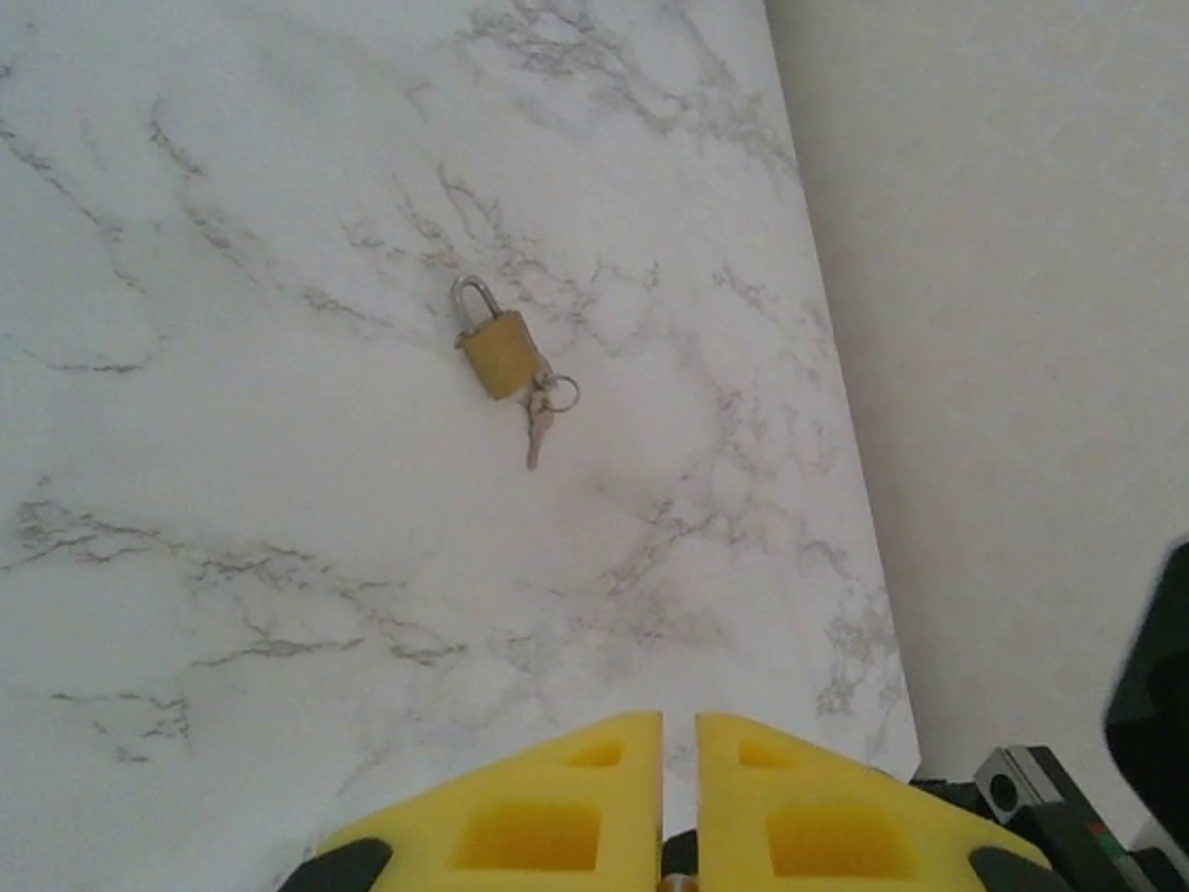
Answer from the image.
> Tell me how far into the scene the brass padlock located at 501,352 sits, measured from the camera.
Somewhere near 0.288 m.
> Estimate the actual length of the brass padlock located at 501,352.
I'd say 0.043 m.
